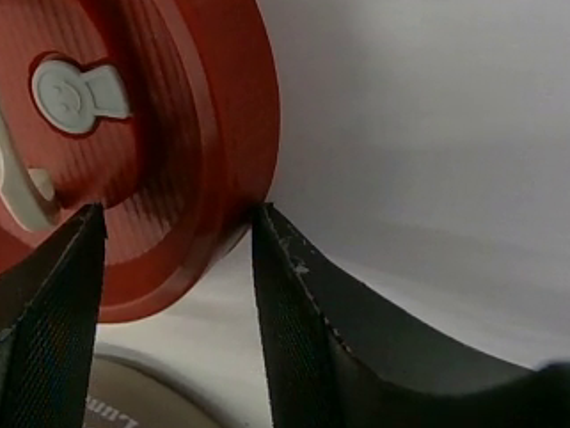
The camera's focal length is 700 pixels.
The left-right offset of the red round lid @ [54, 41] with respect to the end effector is 2.4 centimetres left.
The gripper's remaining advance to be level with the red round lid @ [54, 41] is 2.1 centimetres.
